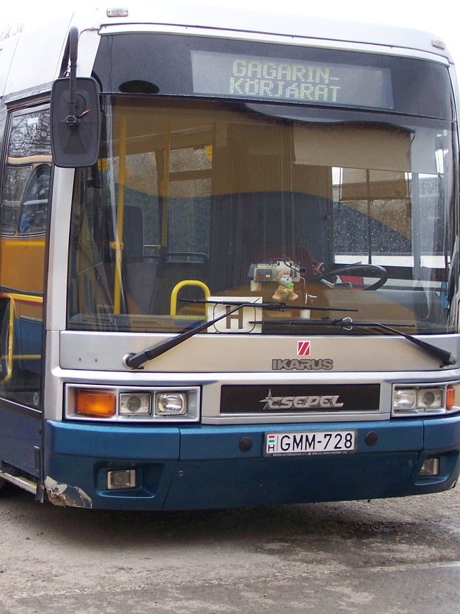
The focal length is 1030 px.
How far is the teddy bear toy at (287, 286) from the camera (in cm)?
553.9
